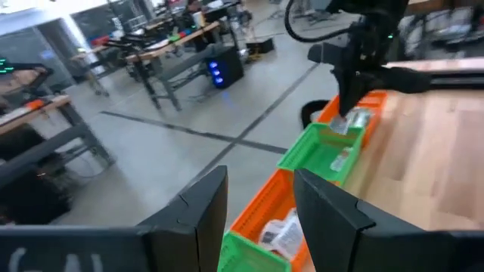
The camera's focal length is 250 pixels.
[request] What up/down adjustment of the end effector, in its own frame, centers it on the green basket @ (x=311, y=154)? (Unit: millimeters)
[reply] Move the gripper 157 mm down.
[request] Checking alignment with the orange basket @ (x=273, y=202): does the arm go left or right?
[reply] Easy: right.
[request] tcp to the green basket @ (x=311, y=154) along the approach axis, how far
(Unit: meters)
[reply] Looks like 0.386 m.
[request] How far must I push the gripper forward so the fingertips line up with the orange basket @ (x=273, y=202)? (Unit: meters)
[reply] Close to 0.272 m.
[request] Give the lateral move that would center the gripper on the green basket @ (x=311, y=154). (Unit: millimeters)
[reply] Should be 135 mm to the right.
